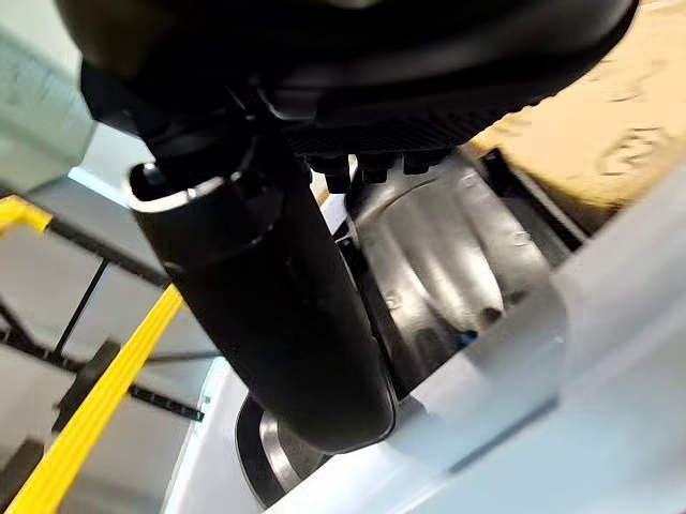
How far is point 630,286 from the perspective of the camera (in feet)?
0.30

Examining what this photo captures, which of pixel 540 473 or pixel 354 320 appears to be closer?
pixel 354 320

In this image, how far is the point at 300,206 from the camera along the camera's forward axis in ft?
0.20

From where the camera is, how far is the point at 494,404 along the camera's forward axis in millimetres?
108

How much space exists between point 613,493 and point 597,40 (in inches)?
7.35

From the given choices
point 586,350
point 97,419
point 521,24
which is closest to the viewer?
point 521,24

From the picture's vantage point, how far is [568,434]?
110 mm

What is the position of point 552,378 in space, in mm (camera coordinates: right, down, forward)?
(67, 36, 102)

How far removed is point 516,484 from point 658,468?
0.07m

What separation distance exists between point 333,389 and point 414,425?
2.30 inches

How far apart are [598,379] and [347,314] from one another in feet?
0.29

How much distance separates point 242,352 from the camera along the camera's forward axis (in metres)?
0.07

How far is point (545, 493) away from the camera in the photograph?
131mm

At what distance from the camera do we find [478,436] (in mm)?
113

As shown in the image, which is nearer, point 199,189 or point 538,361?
point 199,189

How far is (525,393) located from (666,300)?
4.7 cm

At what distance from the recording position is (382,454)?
0.12 meters

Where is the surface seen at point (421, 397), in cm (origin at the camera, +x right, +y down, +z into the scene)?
(3.0, 4.9, 12.0)

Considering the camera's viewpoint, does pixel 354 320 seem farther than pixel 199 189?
Yes

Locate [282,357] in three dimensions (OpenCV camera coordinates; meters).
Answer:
(-0.013, 0.020, 0.070)

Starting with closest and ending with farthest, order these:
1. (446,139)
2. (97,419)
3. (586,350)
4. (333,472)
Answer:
(446,139), (586,350), (333,472), (97,419)

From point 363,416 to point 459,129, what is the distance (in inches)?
2.83

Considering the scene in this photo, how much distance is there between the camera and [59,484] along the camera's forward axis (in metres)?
0.45
